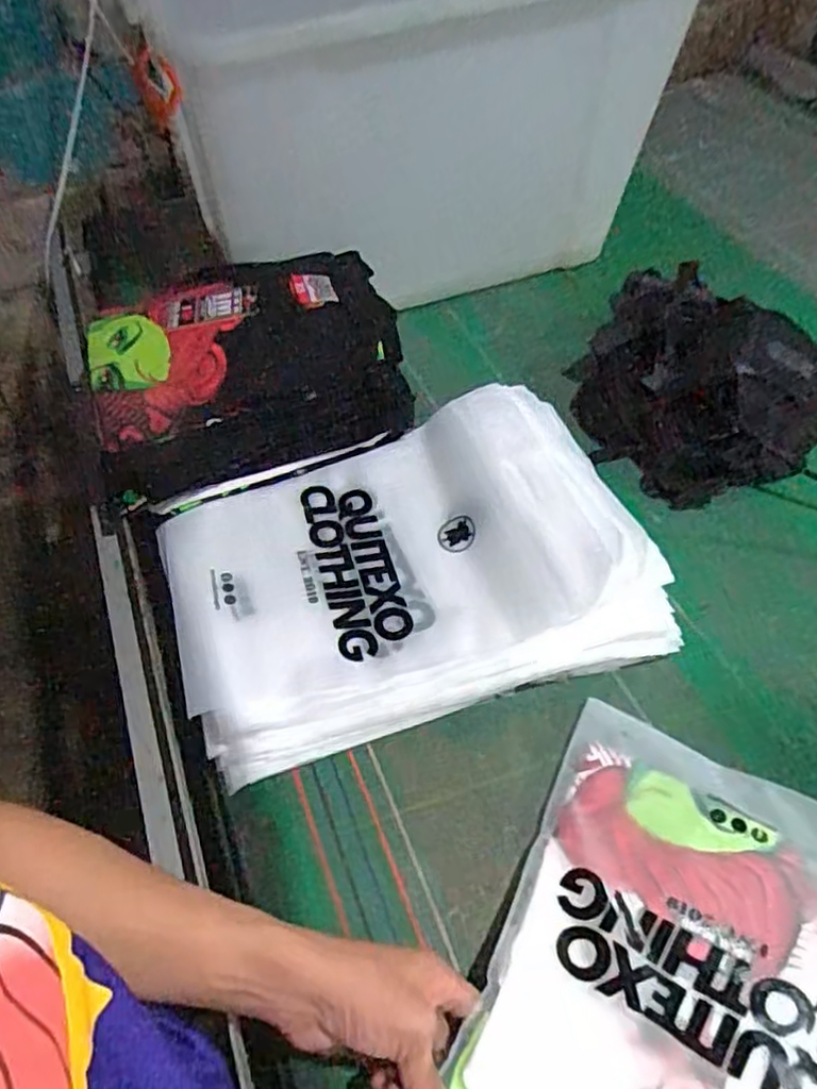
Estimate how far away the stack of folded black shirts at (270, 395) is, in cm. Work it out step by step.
Edges: (93, 411), (397, 321)
Physical span ≈ 32.2 cm
Span in the image = √((397 − 93)² + (411 − 321)²) = 317 px
Focal length ≈ 730 px
Distance = focal length × physical span ÷ span in the image = 730 × 32.2 ÷ 317 = 74.2 cm
